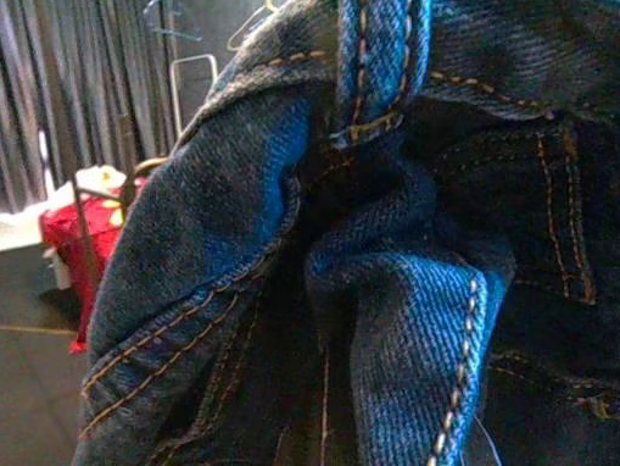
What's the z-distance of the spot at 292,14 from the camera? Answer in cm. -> About 6.3 centimetres.
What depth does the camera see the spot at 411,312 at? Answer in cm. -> About 6.0 centimetres.
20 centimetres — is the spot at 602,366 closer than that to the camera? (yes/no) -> Yes.
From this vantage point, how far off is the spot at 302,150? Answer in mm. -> About 68 millimetres.
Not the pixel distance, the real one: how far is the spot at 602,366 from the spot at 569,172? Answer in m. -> About 0.040 metres.
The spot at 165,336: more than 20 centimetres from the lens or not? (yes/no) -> No.
